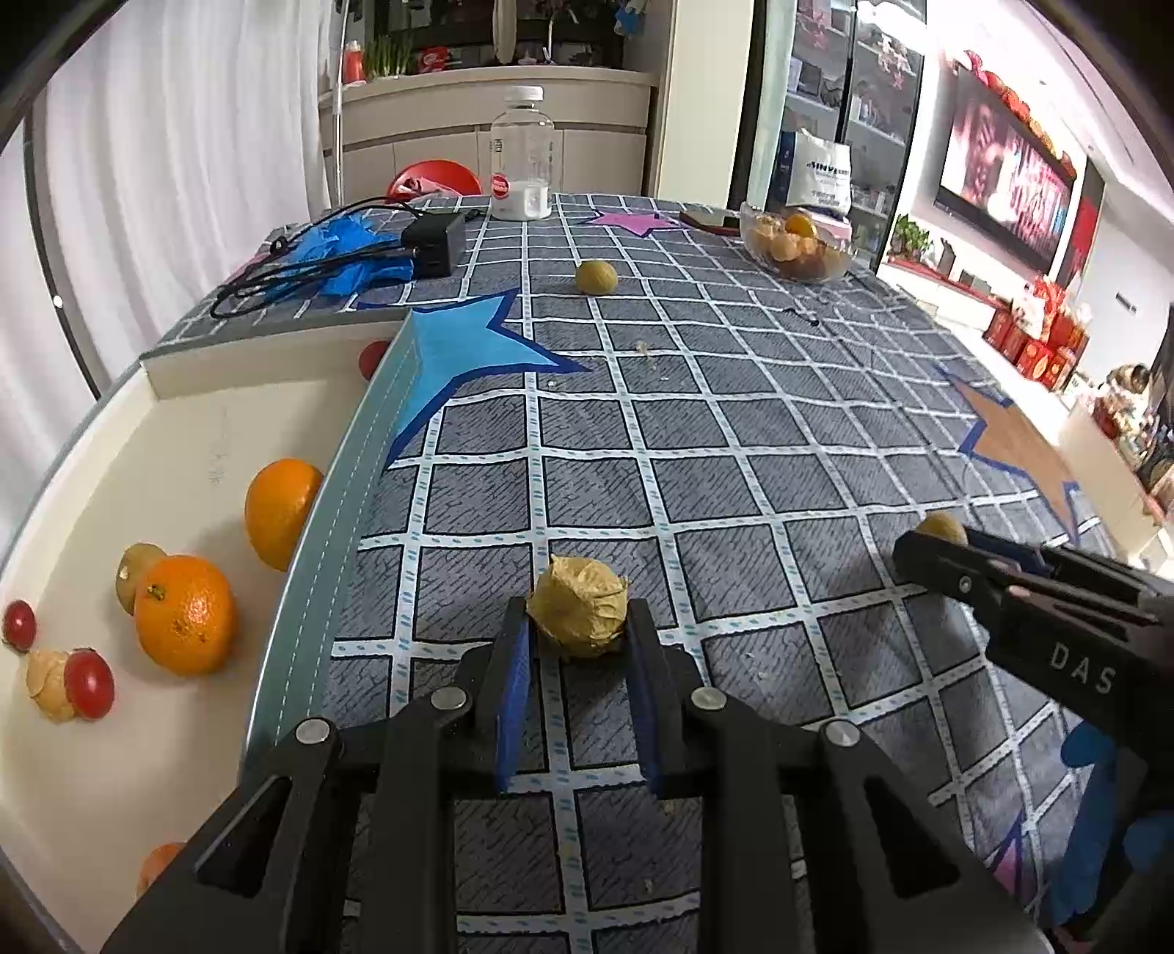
Does the wrinkled tan fruit fit in 1 cm of space side to side? Write 1 for yes and 0 for no.
=> 0
the depth at the wrinkled tan fruit (cm)?
=> 10.6
what depth is the plastic bottle at
(Unit: cm)
=> 37.5
